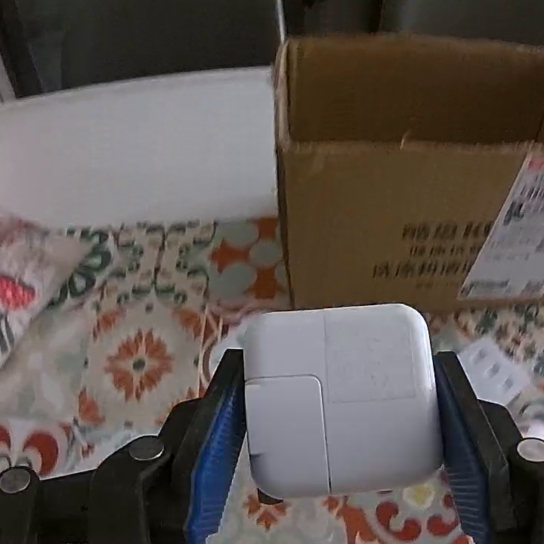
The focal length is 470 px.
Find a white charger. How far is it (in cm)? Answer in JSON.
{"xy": [340, 398], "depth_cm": 9.6}
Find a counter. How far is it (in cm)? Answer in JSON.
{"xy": [132, 149], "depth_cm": 48.3}
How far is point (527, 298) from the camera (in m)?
0.34
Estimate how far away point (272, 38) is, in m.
0.62
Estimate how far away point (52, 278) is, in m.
0.33
